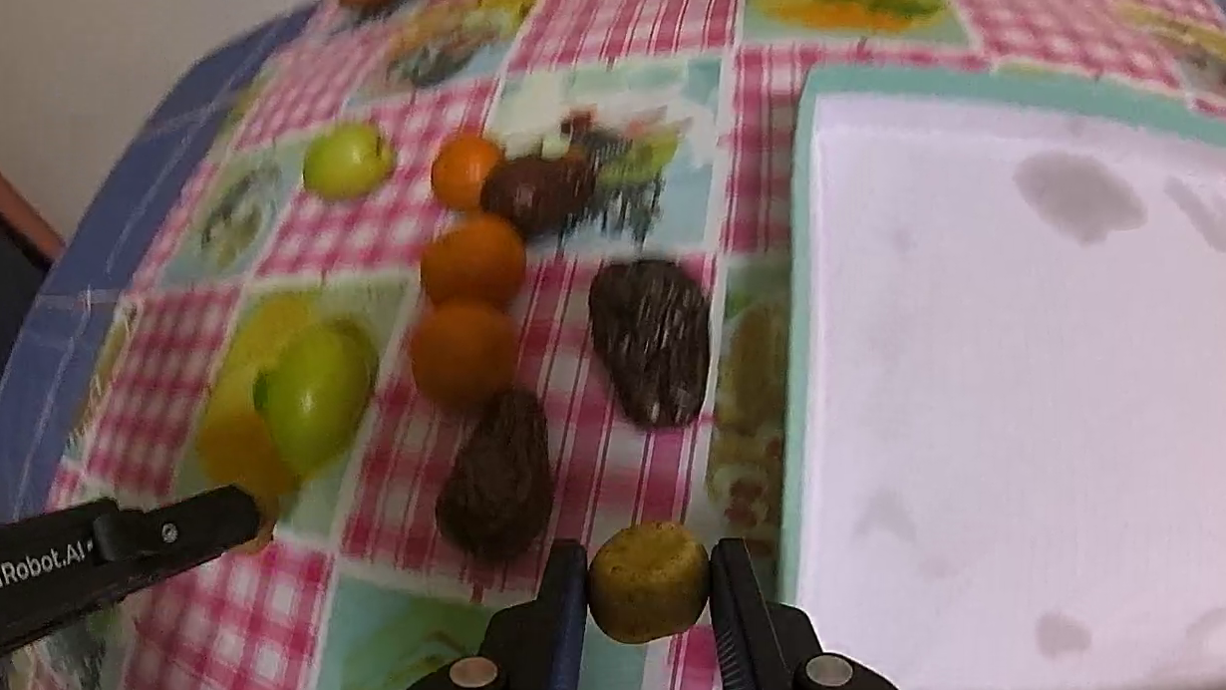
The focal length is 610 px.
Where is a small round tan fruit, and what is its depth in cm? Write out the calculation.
Pixel: (652, 571)
Endpoints: (648, 522), (648, 641)
Size in the image = 641 - 522 = 119 px
Physical size ≈ 2.4 cm
Distance = focal length * physical size / size in the image = 610 * 2.4 / 119 = 12.3 cm
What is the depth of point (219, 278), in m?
0.285
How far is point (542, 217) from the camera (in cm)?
21.8
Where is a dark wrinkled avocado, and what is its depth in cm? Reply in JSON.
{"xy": [496, 500], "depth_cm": 15.9}
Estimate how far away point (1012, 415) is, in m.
0.159
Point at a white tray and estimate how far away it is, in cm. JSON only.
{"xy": [1111, 432], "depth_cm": 14.7}
